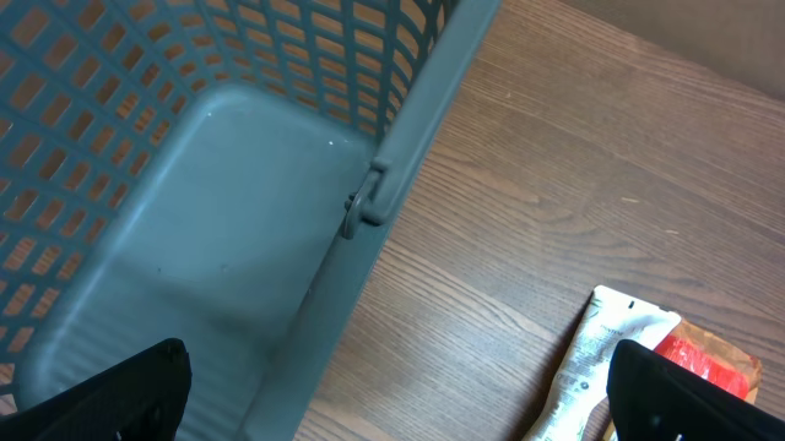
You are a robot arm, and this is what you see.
1. What's the distance between the gripper's fingertips and the basket at (218, 123)? (in millimeters) Just the number.
402
